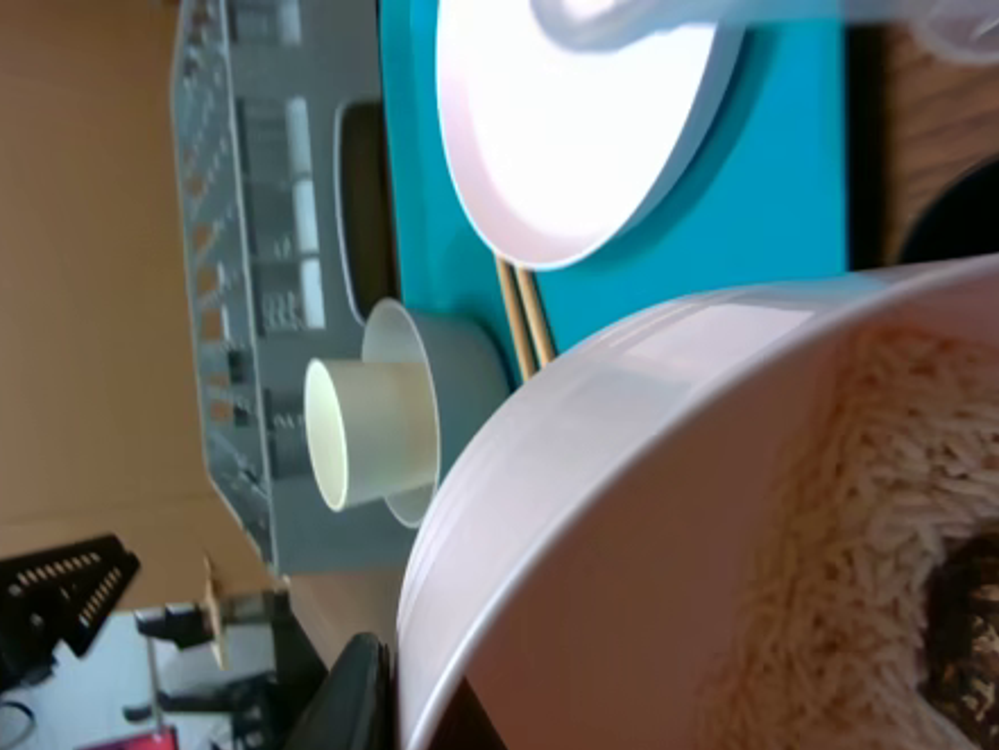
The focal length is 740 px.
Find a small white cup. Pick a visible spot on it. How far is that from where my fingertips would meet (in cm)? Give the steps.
Where the fingertips would meet: pixel (393, 675), depth ≈ 9.5 cm
Small white cup: pixel (368, 397), depth ≈ 34.8 cm
Ahead = object depth - fingertip depth = 34.8 - 9.5 = 25.3 cm
Right of the fingertips ≈ -1.2 cm
Down from the fingertips ≈ -3.8 cm
Total distance = √(ahead² + right² + down²) = √(25.3² + (-1.2)² + (-3.8)²) = 25.6 cm
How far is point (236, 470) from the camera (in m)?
0.903
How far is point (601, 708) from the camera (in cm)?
12.3
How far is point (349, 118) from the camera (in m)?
0.498
